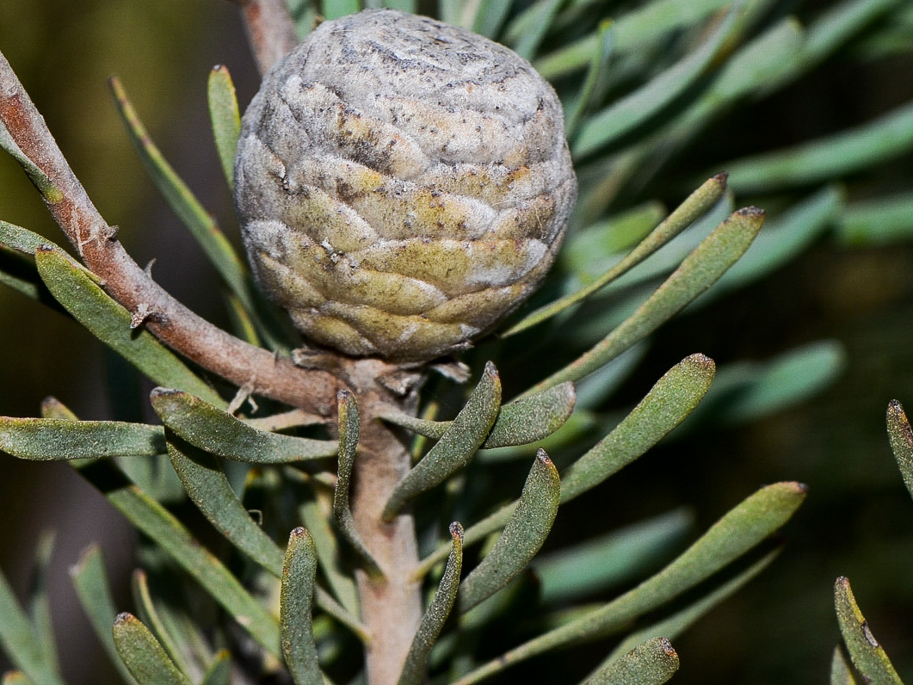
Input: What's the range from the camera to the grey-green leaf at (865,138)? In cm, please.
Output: 12.5
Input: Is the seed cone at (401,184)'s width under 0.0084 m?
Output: Nope
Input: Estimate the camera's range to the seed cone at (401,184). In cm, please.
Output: 9.0
